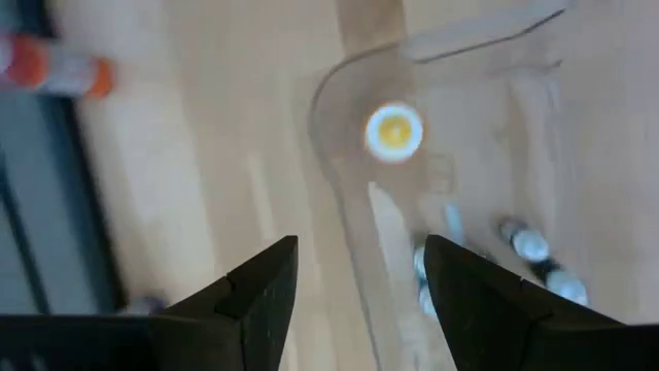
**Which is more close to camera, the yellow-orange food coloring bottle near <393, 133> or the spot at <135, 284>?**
Going with the yellow-orange food coloring bottle near <393, 133>.

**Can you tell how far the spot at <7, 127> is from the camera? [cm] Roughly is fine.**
Maybe 28 cm.

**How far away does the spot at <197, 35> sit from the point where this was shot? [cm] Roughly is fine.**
About 26 cm.

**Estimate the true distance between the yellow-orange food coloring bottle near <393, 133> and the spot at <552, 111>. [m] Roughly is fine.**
roughly 0.15 m

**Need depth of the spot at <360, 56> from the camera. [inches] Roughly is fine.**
Roughly 10 in.

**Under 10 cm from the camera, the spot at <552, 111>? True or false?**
False.

